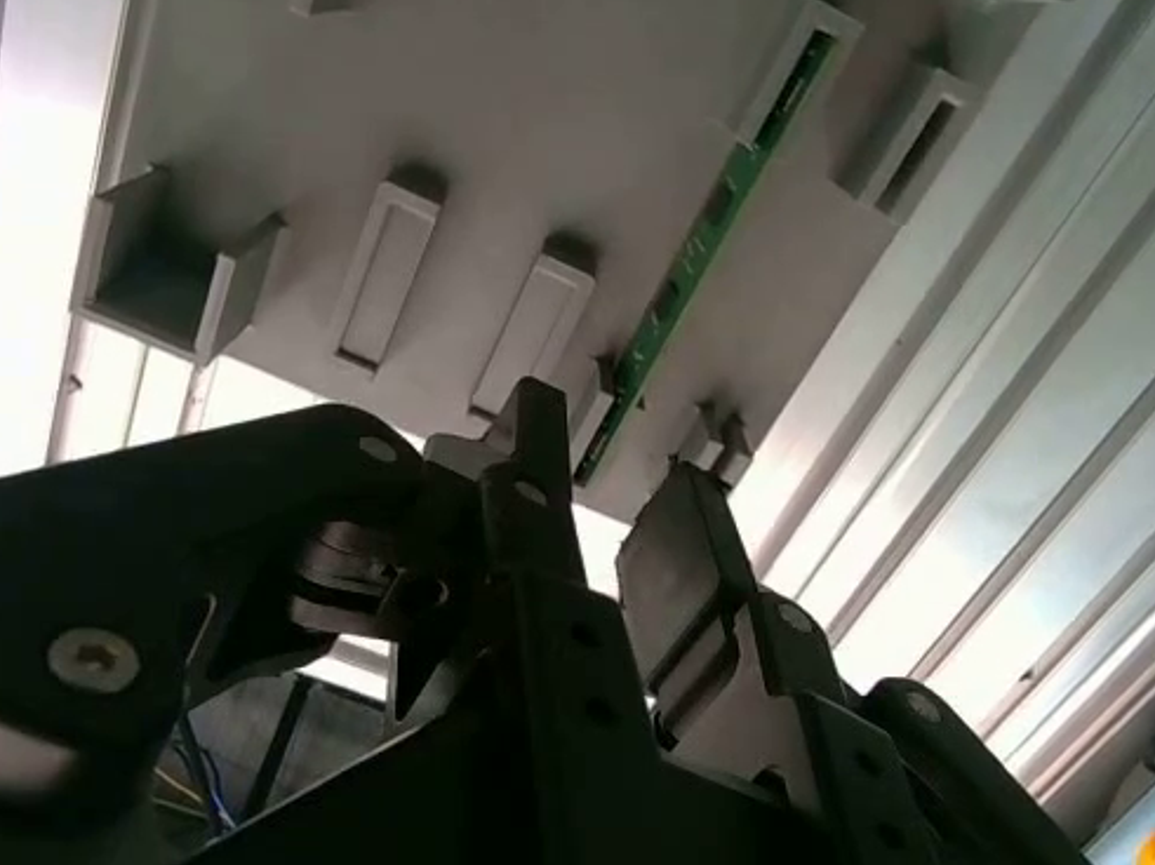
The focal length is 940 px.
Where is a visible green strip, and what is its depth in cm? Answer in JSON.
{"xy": [732, 186], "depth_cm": 24.8}
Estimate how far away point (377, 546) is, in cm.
11.3
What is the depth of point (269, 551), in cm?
9.8
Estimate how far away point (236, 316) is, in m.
0.260
